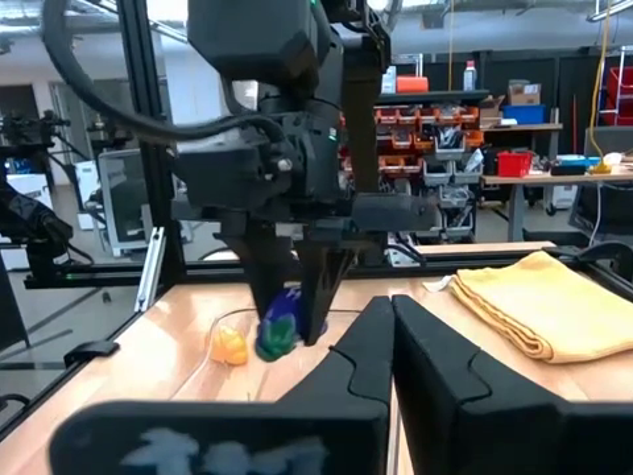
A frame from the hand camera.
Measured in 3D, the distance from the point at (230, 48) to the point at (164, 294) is 52.1 centimeters.
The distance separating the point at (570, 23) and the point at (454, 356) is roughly 424.4 centimeters.
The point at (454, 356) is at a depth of 7.0 centimeters.
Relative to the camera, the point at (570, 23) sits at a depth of 335.8 centimeters.
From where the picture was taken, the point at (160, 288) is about 67.1 centimeters away.
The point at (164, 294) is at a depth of 65.6 centimeters.
